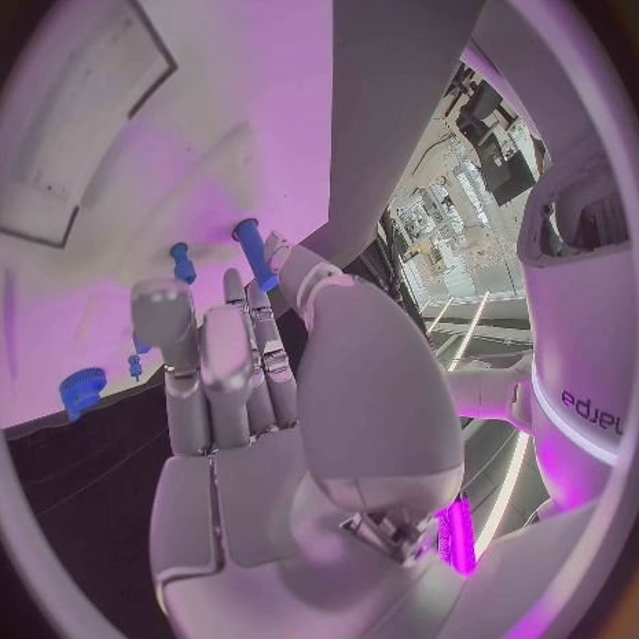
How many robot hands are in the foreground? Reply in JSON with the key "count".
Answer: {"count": 1}
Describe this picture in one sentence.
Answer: A grey robot hand reaches toward several blue plastic parts on a pale surface under pinkish-purple light, with a robot arm and a cluttered workspace off to the right.
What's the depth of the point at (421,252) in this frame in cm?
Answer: 290.0 centimetres
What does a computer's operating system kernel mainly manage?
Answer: Hardware resources and running processes
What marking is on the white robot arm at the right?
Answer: Dark lettering, seen upside down
